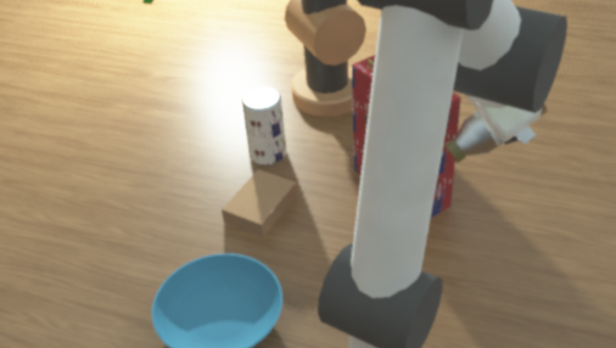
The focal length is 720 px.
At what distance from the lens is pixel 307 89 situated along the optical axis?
4.383 ft

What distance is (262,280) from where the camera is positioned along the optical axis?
1.01 meters

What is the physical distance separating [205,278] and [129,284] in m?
0.12

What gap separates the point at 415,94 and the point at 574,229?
22.68 inches

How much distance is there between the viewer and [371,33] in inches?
60.54

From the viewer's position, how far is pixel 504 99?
0.68 meters

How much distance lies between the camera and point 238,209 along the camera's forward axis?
1.11 metres

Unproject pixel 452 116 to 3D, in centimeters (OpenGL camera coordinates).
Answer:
(20.0, 8.0, -100.7)

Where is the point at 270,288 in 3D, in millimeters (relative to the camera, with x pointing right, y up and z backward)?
(-52, -159, -1000)

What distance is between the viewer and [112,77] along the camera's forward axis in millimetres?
1473

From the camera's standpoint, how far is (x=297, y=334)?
97.1cm

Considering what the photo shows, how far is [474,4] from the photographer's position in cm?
56.6

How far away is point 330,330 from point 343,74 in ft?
1.70

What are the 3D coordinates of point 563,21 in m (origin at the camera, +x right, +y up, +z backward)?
(0.233, 0.140, -0.663)

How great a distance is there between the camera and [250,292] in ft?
3.34

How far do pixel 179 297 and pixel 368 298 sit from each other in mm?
374
